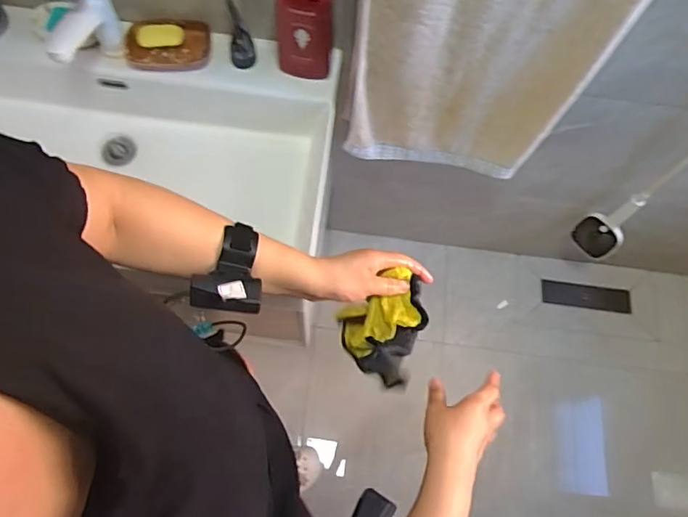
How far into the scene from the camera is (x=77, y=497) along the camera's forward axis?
0.782ft

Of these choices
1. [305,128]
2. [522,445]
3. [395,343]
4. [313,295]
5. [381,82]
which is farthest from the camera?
[522,445]

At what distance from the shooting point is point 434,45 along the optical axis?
0.739m

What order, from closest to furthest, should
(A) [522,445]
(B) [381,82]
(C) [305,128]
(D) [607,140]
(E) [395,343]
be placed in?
(E) [395,343] → (B) [381,82] → (C) [305,128] → (D) [607,140] → (A) [522,445]

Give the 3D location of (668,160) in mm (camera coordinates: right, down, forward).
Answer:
(707, -214, 1099)

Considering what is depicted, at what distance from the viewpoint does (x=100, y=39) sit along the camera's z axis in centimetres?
91.3

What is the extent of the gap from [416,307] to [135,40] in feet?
2.396

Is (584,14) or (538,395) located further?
(538,395)

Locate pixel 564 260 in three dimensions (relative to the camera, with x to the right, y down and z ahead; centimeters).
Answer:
(75.0, 0.6, 170.9)

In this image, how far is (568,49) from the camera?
28.25 inches

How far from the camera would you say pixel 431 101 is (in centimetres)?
87.1

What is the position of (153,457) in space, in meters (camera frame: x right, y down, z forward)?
(-0.105, 0.109, 0.277)

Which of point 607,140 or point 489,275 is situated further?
point 489,275

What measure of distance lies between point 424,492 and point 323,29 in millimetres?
677

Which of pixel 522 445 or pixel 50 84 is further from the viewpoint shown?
pixel 522 445

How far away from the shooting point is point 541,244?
1623 millimetres

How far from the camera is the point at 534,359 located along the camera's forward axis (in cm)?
160.4

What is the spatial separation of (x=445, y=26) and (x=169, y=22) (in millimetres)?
534

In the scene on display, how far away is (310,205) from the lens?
1.054m

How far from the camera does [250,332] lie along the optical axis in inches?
49.16

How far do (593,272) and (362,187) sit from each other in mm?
867

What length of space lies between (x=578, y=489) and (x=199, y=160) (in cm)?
134.4

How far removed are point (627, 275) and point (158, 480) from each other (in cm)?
179.2
